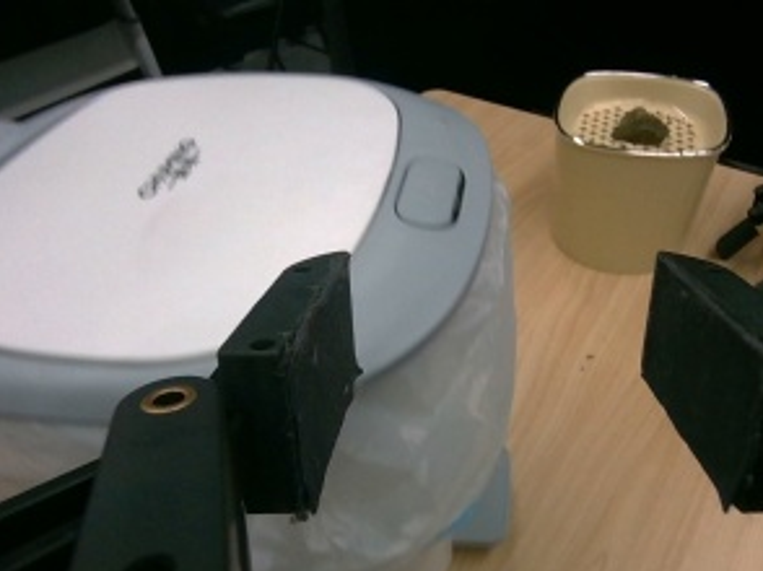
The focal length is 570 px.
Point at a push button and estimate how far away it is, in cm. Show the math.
Position in the image: (429, 195)
Edge pixels: (400, 186), (460, 201)
Span in pixels = √((460 - 400)² + (201 - 186)²) = 62 px
Physical span ≈ 2.2 cm
Distance from the camera = focal length · physical span / span in pixels = 570 · 2.2 / 62 = 20.2 cm
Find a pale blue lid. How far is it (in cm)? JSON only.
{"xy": [159, 208], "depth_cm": 18.9}
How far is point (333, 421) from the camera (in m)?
0.095
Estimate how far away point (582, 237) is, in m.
0.517
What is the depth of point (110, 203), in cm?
19.2
